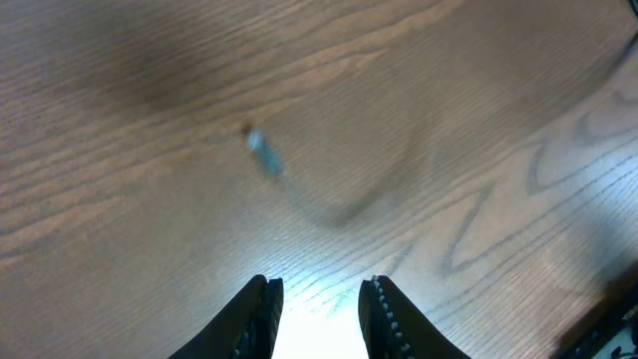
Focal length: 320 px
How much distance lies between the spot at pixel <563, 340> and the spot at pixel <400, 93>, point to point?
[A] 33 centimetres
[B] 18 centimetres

A

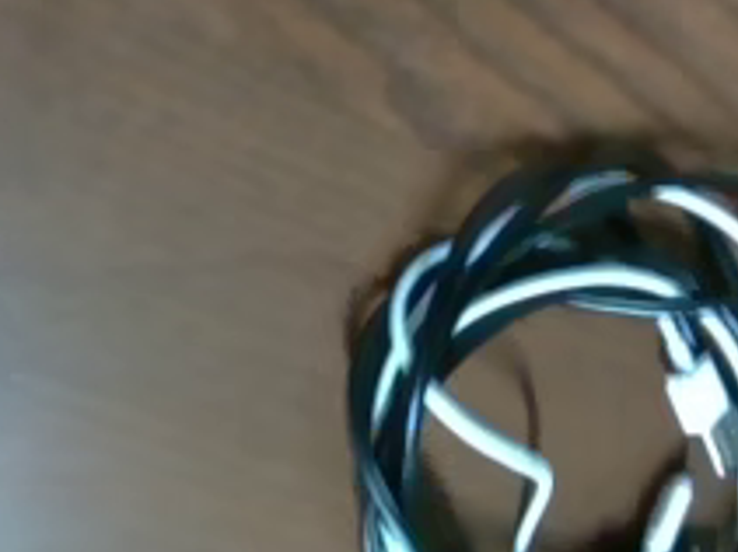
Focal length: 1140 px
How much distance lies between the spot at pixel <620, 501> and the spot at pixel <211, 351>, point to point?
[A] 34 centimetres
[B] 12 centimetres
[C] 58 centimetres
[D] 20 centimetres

B

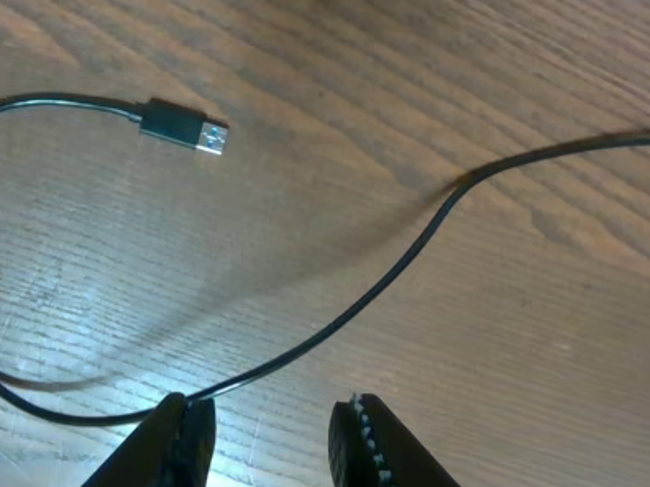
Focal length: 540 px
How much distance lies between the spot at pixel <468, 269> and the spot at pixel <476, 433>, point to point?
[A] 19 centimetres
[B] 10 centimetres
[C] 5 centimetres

B

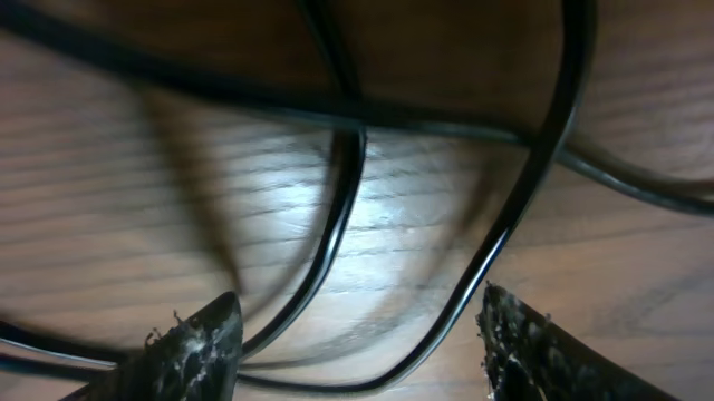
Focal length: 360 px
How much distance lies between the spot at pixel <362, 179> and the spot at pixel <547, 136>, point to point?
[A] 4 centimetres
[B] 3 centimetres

A

